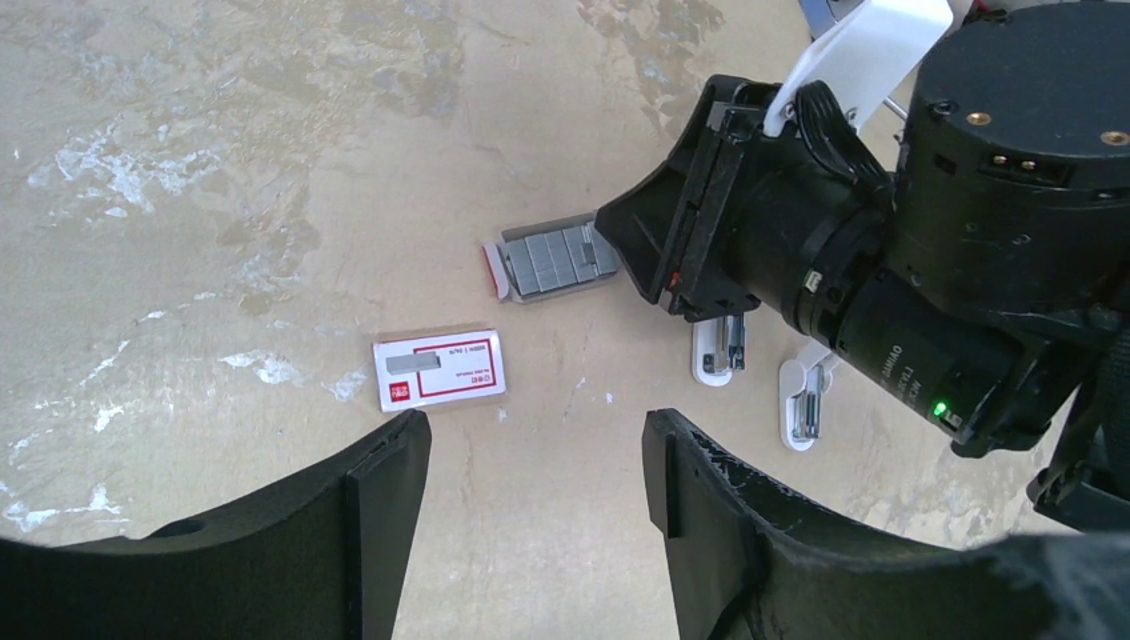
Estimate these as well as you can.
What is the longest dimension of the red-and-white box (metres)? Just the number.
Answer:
0.067
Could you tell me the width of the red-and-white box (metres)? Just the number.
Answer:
0.036
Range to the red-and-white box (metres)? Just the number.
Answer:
0.311
